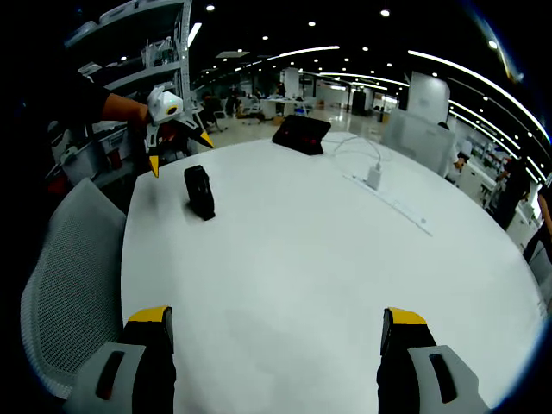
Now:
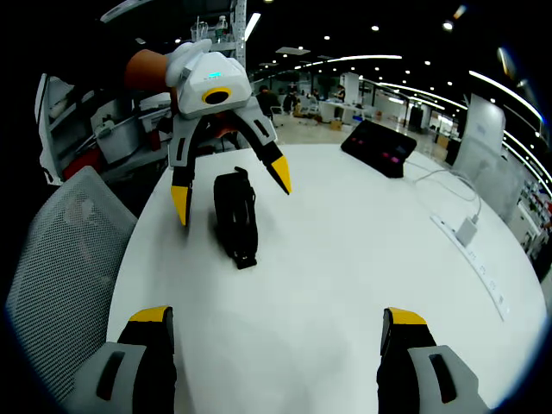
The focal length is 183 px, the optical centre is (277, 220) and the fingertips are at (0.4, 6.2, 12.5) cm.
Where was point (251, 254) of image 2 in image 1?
[211, 211]
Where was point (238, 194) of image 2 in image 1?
[198, 174]
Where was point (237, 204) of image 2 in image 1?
[199, 179]
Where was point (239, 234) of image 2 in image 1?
[201, 201]
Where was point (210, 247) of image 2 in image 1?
[185, 216]
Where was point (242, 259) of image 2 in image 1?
[206, 214]
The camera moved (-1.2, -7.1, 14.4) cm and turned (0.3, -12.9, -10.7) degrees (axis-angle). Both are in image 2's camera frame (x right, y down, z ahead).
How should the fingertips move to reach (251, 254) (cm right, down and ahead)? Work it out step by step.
Match in image 1: (211, 211)
Lens distortion: small
Without the rotation = (211, 211) rotated by (-0.3, 12.9, 10.7) degrees = (257, 205)
Parallax in y = 205 - 254 = -49 px
Pixels from centre = 205 - 220 = -15 px
Depth = (focal length × move down - pixels from centre × move ahead) / parallax = (183 × (-7.1) - (-15) × 14.4) / (-49) = (-1299.3 - (-216)) / (-49) = -1083.3 / (-49) = 22.1 cm
Right of the camera ≈ -3.2 cm
Down from the camera ≈ 4.3 cm
Offset = (right, down, depth) - fingertips = (-3.2, 4.3, 22.1) - (0.4, 6.2, 12.5) = (-3.6, -1.9, 9.6) cm
If I closed now, would that point be between the fingertips? no
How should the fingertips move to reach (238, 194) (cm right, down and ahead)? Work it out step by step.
Match in image 1: (198, 174)
Lens distortion: too large to triangulate
Depth by eye ≈ 20.5 cm
Right of the camera = (x - centre x) × depth / focal length = (238 - 277) × 20.5 / 183 = -4.4 cm
Down from the camera = (y - centre y) × depth / focal length = (194 - 220) × 20.5 / 183 = -2.9 cm
Offset = (right, down, depth) - fingertips = (-4.4, -2.9, 20.5) - (0.4, 6.2, 12.5) = (-4.8, -9.1, 8.0) cm
If I closed now, would that point be between the fingertips? no
